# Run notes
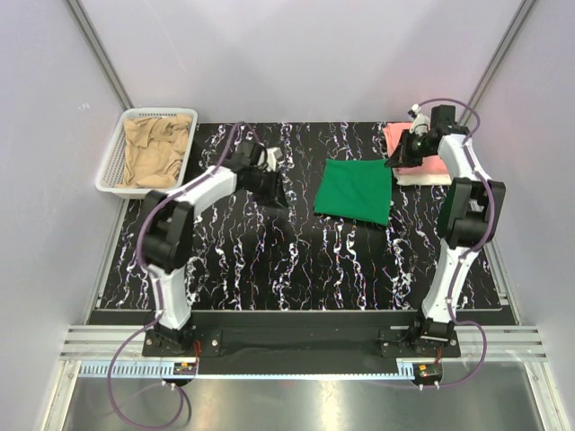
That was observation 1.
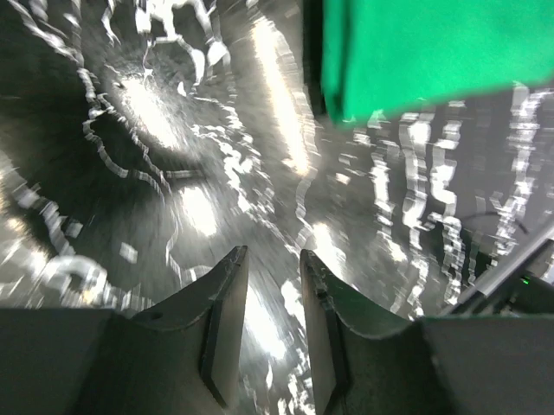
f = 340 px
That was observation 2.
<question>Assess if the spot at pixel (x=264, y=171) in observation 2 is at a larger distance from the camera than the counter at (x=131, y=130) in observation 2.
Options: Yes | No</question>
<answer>Yes</answer>
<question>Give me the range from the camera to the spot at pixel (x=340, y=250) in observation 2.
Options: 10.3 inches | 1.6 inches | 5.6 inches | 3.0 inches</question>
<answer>10.3 inches</answer>
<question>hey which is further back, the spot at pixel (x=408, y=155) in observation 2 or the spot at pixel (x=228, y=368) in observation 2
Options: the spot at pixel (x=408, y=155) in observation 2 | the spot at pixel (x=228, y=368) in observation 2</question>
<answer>the spot at pixel (x=408, y=155) in observation 2</answer>
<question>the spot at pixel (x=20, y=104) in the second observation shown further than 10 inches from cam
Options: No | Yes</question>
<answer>No</answer>
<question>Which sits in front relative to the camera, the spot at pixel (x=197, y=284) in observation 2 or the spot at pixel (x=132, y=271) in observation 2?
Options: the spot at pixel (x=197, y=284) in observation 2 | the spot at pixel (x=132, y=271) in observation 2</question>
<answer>the spot at pixel (x=197, y=284) in observation 2</answer>
